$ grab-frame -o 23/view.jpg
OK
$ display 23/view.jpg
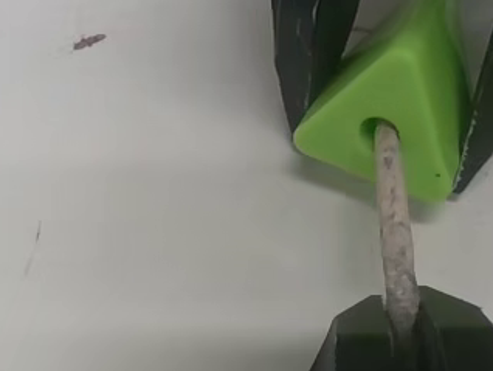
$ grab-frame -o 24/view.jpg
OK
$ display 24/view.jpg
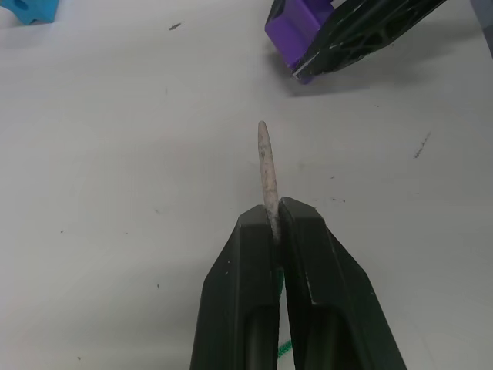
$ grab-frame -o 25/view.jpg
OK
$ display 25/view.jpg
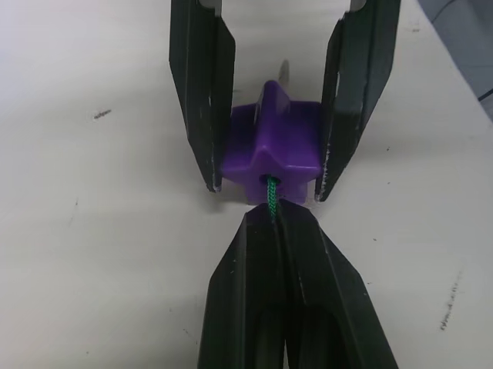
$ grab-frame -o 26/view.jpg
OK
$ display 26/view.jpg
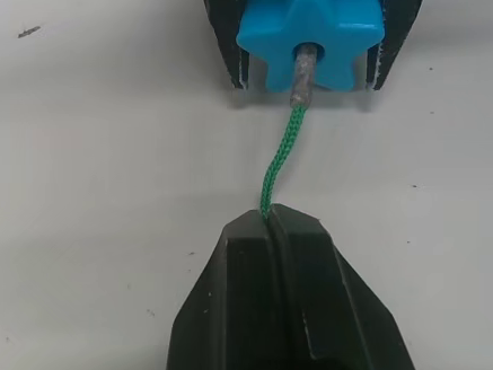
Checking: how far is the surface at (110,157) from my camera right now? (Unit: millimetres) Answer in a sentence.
Judging by eye, the surface at (110,157) is 111 mm from the camera.
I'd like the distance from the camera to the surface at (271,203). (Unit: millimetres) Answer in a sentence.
The range from the camera to the surface at (271,203) is 102 mm.
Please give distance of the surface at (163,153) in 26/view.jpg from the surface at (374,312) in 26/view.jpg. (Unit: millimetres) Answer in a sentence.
The surface at (163,153) in 26/view.jpg and the surface at (374,312) in 26/view.jpg are 65 mm apart.
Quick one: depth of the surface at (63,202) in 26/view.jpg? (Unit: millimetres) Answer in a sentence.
In camera coordinates, the surface at (63,202) in 26/view.jpg has a depth of 105 mm.
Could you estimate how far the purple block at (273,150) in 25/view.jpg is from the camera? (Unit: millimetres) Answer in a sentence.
The image puts the purple block at (273,150) in 25/view.jpg at a depth of 86 mm.
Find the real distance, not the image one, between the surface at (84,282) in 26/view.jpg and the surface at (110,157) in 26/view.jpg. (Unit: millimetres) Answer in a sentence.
Measured point to point, the surface at (84,282) in 26/view.jpg and the surface at (110,157) in 26/view.jpg are 32 mm apart.
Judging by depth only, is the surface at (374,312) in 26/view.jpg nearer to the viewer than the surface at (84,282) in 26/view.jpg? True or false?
True
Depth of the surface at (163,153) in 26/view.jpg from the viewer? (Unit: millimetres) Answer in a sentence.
The surface at (163,153) in 26/view.jpg appears at a camera distance of 111 mm.
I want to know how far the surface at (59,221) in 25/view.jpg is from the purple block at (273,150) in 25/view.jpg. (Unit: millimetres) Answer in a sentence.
A string stretched from the surface at (59,221) in 25/view.jpg to the purple block at (273,150) in 25/view.jpg would measure 86 mm.
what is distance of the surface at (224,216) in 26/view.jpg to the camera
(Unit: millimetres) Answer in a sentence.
Judging by eye, the surface at (224,216) in 26/view.jpg is 101 mm from the camera.
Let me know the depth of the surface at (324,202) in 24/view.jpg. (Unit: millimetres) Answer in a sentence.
In camera coordinates, the surface at (324,202) in 24/view.jpg has a depth of 134 mm.
